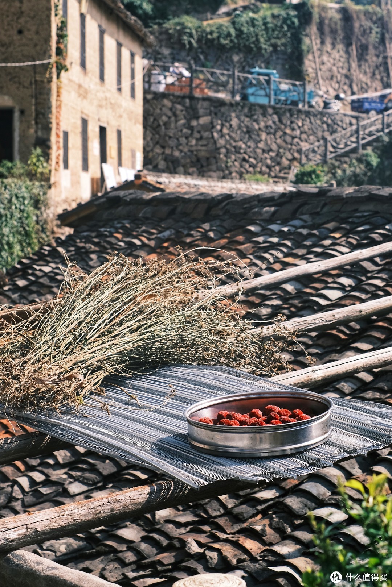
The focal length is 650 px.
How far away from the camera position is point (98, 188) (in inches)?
668

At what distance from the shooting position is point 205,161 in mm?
24922

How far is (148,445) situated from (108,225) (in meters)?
6.27

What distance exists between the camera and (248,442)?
227cm

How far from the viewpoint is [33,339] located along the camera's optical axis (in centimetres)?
320

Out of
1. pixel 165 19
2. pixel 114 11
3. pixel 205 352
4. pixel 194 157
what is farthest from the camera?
pixel 165 19

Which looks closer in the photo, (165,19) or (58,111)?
(58,111)

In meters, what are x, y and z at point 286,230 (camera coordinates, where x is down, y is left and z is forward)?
(-0.62, -0.90, 6.46)

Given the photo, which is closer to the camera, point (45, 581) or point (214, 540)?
point (45, 581)

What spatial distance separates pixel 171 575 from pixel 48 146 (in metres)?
11.8

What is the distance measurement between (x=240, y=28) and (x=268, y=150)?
7194 millimetres

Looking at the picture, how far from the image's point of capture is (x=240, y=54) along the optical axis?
30.3 meters

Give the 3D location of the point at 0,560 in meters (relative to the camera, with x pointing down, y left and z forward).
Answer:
(1.00, 0.73, 2.42)

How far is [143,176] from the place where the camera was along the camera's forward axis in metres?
13.6

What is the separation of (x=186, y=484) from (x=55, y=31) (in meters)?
12.9

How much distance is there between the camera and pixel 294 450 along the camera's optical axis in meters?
2.29

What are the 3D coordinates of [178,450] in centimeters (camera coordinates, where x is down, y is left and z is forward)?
(57, 7, 238)

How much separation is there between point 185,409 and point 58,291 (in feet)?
3.64

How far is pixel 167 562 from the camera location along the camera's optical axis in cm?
288

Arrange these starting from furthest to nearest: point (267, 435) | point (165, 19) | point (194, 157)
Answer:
point (165, 19) > point (194, 157) > point (267, 435)

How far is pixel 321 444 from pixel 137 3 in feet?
94.7

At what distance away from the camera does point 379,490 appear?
4.39ft

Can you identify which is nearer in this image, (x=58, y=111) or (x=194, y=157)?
(x=58, y=111)
